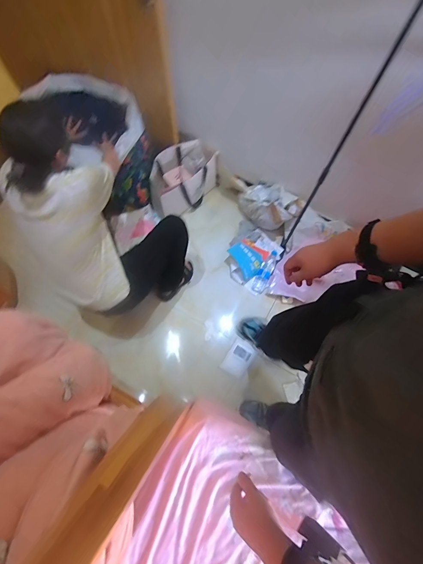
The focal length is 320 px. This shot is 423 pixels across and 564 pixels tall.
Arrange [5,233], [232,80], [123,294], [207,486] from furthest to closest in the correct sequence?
[5,233] → [232,80] → [123,294] → [207,486]

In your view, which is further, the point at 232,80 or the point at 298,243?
the point at 298,243

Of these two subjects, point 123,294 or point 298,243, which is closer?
point 123,294

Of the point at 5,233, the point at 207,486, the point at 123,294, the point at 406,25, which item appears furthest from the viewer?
the point at 5,233

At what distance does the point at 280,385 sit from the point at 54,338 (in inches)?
39.82

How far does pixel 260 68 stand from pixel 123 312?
46.21 inches

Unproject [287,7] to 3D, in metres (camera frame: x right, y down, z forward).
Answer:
(0.226, -0.819, 0.944)

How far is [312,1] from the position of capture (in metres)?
0.890

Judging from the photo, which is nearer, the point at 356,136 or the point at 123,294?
the point at 123,294

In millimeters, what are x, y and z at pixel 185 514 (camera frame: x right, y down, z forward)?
(-76, 695, 943)

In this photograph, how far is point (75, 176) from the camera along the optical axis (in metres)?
0.973

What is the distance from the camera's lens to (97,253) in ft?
3.581

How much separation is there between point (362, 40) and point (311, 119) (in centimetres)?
44.2

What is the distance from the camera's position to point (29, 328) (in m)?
0.753

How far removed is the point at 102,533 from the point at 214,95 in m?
1.526

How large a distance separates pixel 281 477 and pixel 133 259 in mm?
1018

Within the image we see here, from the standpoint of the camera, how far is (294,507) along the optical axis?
0.945m

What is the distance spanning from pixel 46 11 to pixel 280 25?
87.3 cm

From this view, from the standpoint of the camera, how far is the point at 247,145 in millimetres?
1618

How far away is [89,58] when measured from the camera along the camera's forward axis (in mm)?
1342

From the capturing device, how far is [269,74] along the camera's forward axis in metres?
1.223

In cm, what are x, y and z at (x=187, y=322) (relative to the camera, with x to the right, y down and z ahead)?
(-11.8, 20.2, 156.0)

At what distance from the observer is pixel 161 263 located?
1.467 m
